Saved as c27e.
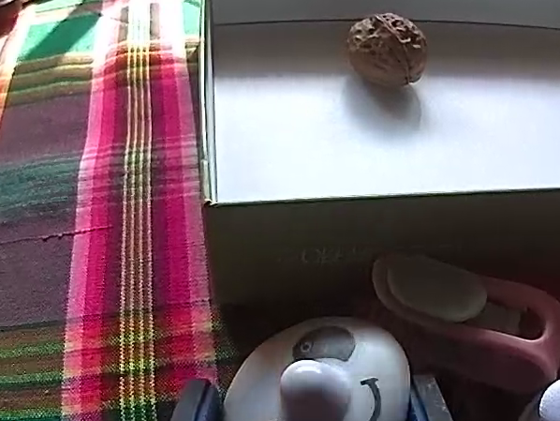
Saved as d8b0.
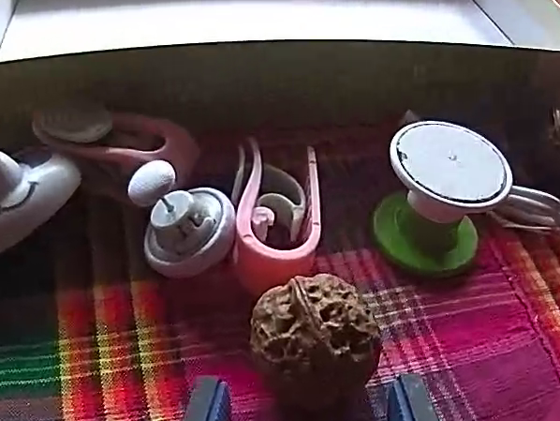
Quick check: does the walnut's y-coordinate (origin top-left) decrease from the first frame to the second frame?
No
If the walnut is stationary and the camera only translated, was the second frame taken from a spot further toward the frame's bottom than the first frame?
No
